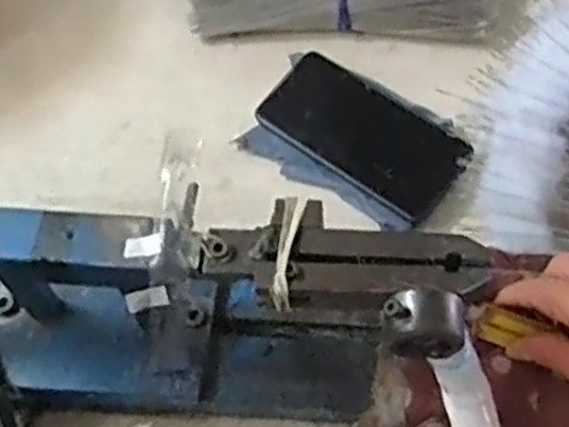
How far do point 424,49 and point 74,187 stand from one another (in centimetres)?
30.4

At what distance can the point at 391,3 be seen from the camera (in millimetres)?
638

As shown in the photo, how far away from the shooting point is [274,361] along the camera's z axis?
0.493 m

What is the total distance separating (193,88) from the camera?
25.42 inches

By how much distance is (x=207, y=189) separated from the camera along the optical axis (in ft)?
1.956

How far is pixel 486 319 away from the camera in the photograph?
18.50 inches

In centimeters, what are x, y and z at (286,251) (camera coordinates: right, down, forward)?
(0.1, 1.8, 38.7)

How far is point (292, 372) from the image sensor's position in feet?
1.609

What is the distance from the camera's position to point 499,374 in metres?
0.457

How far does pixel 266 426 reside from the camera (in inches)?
20.21

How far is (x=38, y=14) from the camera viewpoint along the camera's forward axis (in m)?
0.691

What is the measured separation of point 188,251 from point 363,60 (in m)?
0.316

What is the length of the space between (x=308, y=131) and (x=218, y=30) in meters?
0.131

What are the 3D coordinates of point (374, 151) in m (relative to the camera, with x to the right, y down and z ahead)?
(0.069, -0.048, 0.587)

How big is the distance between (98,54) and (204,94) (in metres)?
0.107

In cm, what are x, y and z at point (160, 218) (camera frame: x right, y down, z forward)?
(-6.2, 0.2, 40.0)
